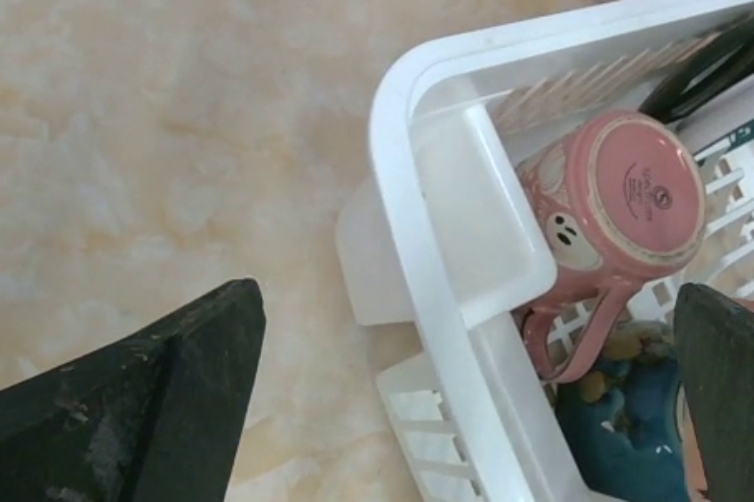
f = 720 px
Query: Within the frame, could more equal-width items be lined up side by side to the right of the pink cup than to its left?
Result: no
Query: If one sentence says the pink cup is not left of centre and another says the pink cup is not right of centre, which sentence is wrong, the first or the second?
Result: the second
